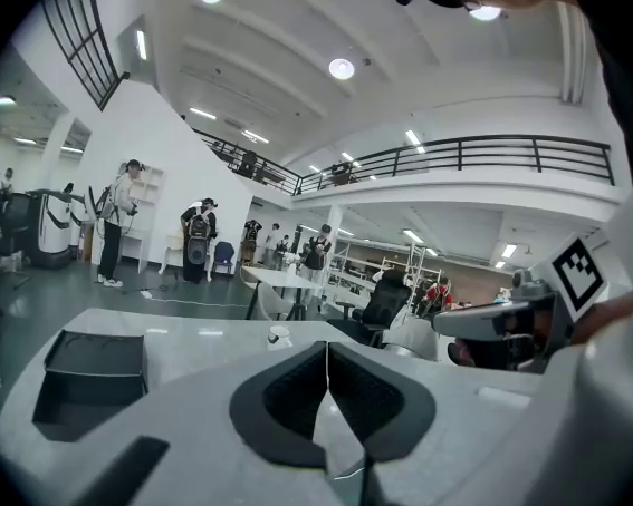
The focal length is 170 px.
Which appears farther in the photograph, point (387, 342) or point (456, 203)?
point (456, 203)

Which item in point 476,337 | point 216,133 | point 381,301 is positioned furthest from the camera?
point 216,133

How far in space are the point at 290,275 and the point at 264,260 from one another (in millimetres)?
4931

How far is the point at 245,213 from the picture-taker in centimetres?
375.1

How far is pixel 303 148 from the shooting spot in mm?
6674

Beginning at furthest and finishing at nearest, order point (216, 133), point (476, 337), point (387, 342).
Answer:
point (216, 133)
point (387, 342)
point (476, 337)

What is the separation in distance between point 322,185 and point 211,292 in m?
4.723

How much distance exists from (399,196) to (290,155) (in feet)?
21.607

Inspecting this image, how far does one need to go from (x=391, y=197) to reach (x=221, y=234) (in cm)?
361.6

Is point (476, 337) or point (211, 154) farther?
point (211, 154)

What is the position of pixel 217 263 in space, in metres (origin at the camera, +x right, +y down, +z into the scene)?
(-2.062, 0.208, 3.229)

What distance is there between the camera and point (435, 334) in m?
1.029

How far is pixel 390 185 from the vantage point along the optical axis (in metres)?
2.860

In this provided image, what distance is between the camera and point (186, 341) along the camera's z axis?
17.97 inches

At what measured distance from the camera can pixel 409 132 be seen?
4369 mm

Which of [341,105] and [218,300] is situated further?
[341,105]

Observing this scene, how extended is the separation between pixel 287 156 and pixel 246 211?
5537mm

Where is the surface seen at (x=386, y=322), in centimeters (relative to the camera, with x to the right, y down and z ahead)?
(69.3, 69.3, 150.2)

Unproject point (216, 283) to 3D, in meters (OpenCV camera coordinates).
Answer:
(-2.034, 0.606, 3.109)

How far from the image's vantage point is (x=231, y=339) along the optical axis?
1.853ft

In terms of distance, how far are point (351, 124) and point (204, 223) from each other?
5164 mm

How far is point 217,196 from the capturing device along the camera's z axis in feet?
10.773

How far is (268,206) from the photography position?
6089 mm
